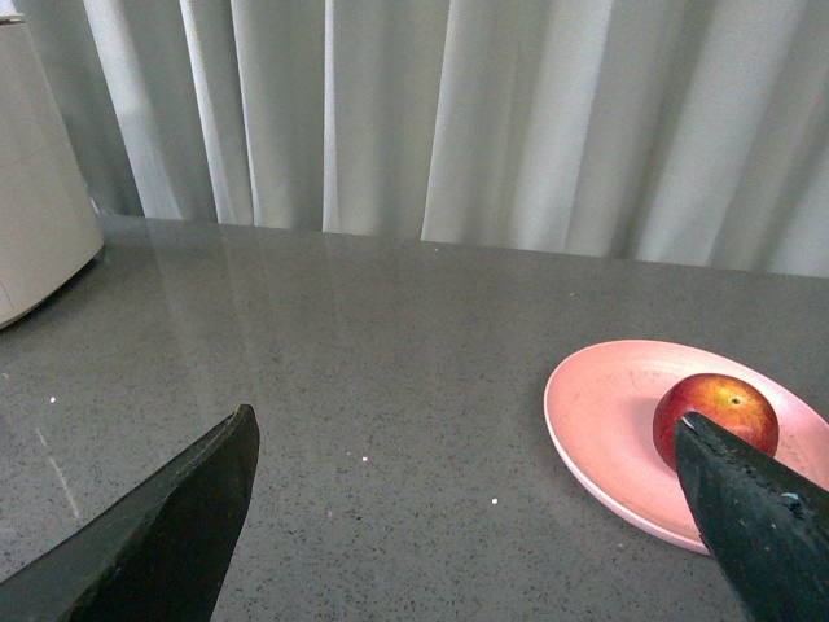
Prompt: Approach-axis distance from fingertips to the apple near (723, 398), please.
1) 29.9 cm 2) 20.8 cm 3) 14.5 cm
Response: 2

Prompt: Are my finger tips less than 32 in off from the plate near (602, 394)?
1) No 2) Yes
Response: 2

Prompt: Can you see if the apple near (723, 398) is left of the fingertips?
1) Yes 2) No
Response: 2

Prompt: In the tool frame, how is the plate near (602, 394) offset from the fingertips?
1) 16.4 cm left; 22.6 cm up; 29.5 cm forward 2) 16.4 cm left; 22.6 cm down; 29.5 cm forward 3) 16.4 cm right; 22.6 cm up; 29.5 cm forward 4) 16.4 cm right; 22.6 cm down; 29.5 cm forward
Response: 4

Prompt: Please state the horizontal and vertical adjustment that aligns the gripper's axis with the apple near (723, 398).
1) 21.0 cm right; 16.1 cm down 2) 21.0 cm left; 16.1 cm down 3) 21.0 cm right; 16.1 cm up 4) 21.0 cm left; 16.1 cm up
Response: 1

